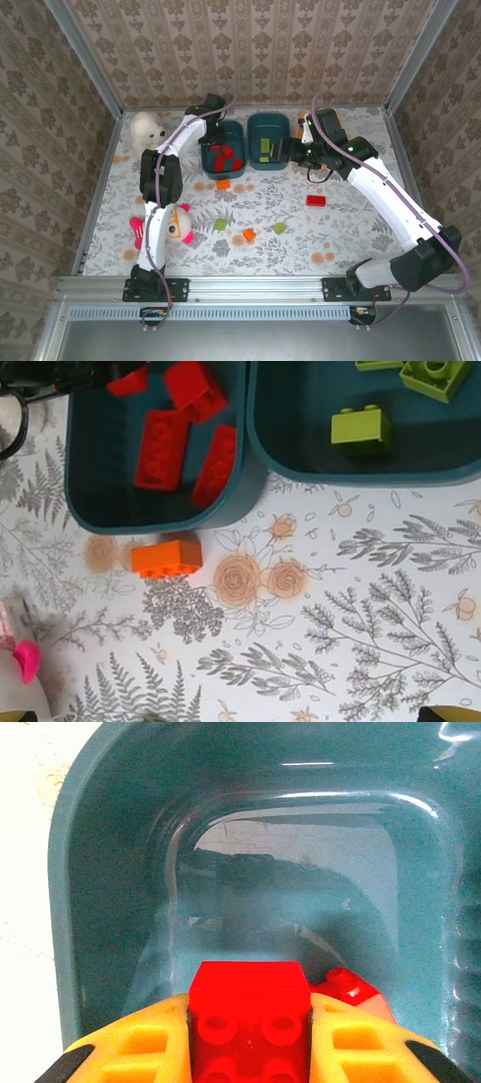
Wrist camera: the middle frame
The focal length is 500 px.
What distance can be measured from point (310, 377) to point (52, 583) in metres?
0.310

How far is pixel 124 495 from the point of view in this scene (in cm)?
43.7

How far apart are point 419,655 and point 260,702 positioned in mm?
118

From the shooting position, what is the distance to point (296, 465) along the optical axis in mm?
351

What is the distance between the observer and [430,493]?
12.71 inches

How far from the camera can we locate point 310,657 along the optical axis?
1.140ft

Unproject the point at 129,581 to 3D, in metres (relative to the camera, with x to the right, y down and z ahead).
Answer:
(-0.098, 0.036, 0.434)

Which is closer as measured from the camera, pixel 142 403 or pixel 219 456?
pixel 219 456

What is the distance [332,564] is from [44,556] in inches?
11.72

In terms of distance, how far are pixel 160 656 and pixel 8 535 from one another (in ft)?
0.786

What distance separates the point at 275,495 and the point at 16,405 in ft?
0.966

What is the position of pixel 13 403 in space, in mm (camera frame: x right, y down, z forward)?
(-229, -139, 487)

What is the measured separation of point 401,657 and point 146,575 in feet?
0.658

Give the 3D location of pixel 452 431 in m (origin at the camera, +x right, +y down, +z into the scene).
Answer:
(0.135, -0.070, 0.318)

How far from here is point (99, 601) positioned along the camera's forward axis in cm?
44.8

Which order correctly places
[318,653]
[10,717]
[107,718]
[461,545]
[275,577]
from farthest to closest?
[107,718], [275,577], [318,653], [461,545], [10,717]

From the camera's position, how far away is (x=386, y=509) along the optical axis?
33.5 cm

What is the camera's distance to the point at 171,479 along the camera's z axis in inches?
15.92

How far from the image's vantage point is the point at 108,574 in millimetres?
447

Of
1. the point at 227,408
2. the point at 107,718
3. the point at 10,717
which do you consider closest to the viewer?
the point at 10,717

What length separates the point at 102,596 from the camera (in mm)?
446

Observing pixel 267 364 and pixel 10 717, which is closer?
pixel 10 717

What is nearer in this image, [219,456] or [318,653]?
[318,653]
